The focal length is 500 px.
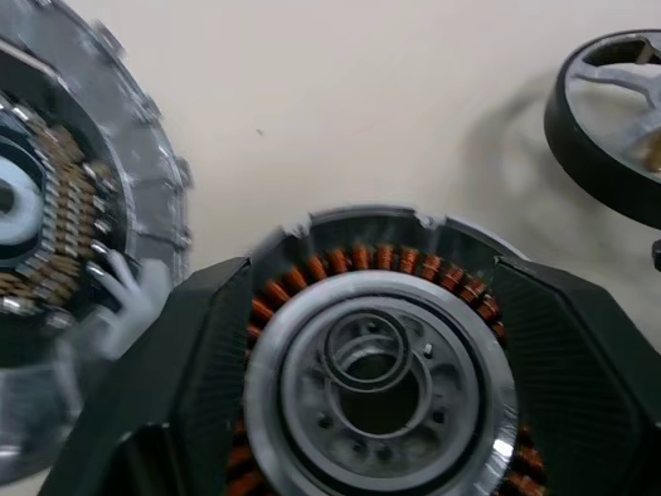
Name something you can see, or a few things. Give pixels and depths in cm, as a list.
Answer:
- motor housing [378,368]: 11.7 cm

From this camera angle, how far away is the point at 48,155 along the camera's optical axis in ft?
0.322

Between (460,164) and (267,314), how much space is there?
9.2cm

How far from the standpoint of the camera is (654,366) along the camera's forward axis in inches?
2.48

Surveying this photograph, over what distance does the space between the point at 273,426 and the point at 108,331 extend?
4.0 centimetres

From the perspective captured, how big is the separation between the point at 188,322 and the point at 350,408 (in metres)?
0.047

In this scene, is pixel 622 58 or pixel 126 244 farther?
pixel 622 58

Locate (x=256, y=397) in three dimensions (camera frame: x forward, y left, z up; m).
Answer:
(0.112, 0.017, -0.033)

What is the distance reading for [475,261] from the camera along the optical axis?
0.126 metres

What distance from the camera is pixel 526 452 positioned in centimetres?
10.1

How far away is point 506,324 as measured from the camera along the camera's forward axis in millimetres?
109

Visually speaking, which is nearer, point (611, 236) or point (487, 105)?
point (611, 236)

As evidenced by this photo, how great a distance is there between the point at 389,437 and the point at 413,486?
1.0cm

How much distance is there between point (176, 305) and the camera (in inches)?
3.58

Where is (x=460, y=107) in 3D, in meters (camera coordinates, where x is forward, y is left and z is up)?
(0.192, -0.050, 0.055)

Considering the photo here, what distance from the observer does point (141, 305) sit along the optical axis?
0.102m

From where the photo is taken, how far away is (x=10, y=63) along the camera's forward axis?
91 mm

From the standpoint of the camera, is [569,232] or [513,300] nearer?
[513,300]
